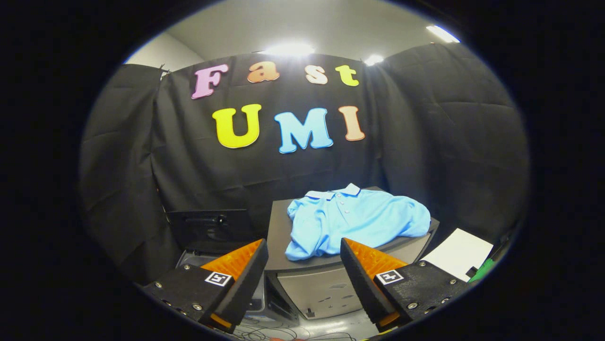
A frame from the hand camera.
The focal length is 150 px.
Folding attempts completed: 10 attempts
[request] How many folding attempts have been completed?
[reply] A total of 10 attempts have been completed.
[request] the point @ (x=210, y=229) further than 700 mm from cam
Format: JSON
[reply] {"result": false}
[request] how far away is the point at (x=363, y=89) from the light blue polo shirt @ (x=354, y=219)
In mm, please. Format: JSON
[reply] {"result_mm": 1218}
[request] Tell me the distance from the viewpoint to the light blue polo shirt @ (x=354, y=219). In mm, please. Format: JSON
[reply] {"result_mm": 298}
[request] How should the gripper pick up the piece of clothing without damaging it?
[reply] It should pinch a fold of the fabric gently and lift it slowly so that the material does not snag or stretch.
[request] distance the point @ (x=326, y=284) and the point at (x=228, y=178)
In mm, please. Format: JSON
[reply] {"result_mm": 867}
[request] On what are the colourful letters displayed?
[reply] On a black cloth backdrop
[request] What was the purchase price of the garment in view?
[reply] The price of the garment cannot be determined from the photo.
